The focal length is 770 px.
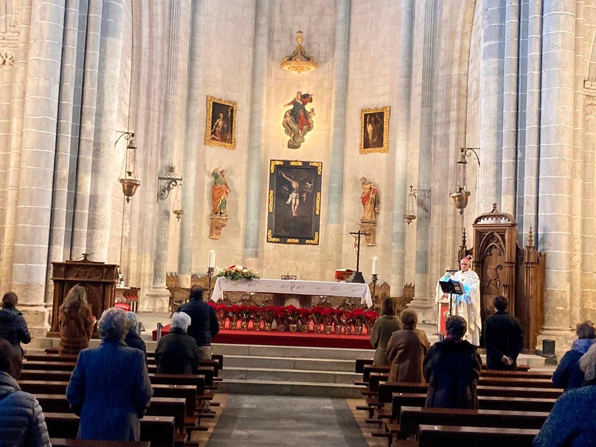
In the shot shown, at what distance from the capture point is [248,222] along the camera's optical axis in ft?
80.2

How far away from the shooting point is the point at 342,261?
80.1 feet

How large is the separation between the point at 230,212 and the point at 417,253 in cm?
635

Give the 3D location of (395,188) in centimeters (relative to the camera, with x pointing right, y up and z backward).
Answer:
(288, 102, -2286)

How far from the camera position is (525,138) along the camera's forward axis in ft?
45.8

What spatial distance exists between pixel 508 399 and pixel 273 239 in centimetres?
1852

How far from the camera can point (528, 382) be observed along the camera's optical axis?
7809mm

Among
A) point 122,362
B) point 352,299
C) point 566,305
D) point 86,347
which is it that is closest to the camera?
point 122,362

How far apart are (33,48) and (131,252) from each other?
817 centimetres

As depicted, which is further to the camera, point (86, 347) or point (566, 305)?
point (566, 305)

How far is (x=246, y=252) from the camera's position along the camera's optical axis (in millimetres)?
24281

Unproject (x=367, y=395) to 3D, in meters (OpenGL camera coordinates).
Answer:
(0.79, -1.96, -8.82)

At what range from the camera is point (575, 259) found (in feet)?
45.0

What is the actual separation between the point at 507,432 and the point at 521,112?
33.2 ft

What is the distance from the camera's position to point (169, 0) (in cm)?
2158

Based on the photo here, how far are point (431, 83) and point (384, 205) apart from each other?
419 cm

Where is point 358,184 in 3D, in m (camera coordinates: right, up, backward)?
(1.93, 1.24, -24.59)

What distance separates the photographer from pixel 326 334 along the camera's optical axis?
13.5 meters

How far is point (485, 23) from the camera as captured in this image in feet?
49.5

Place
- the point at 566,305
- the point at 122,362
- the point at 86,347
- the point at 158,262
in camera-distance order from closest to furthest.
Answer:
1. the point at 122,362
2. the point at 86,347
3. the point at 566,305
4. the point at 158,262

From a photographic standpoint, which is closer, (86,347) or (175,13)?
(86,347)

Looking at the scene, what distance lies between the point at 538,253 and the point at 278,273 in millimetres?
12717

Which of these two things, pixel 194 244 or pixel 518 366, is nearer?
pixel 518 366
